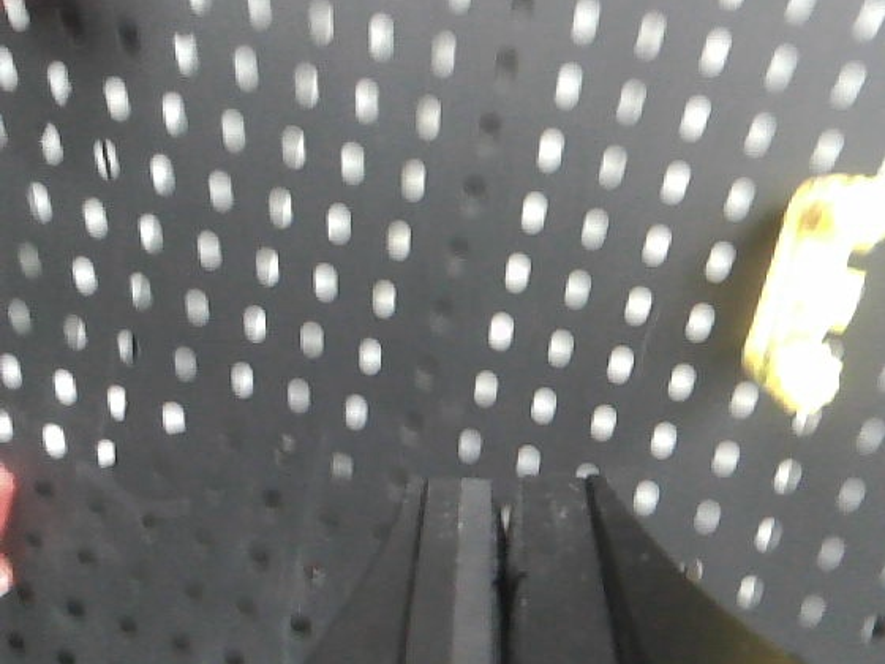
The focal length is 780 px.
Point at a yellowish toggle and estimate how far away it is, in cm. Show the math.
Position in the image: (814, 296)
Endpoints: (777, 401), (854, 174)
Apparent span = √((854 - 777)² + (401 - 174)²) = 240 px
True span ≈ 5.9 cm
Distance = focal length · true span / apparent span = 780 · 5.9 / 240 = 19.2 cm
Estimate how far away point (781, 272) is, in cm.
19.2
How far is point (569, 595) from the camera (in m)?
0.086
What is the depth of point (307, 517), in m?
0.219
